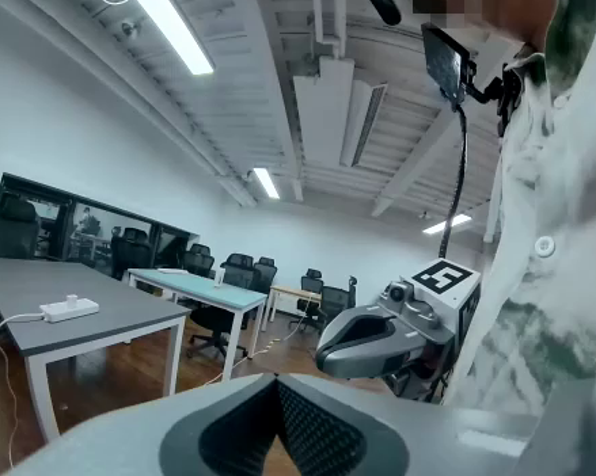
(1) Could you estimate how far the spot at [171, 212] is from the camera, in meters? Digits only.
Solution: 2.794
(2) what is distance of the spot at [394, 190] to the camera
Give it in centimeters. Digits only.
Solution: 289.2
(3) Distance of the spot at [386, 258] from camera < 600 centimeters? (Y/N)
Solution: Y
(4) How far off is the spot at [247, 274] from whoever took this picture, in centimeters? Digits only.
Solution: 200.4
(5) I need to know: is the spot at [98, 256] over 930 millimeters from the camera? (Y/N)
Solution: Y
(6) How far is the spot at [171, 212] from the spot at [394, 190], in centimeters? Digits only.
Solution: 327.8
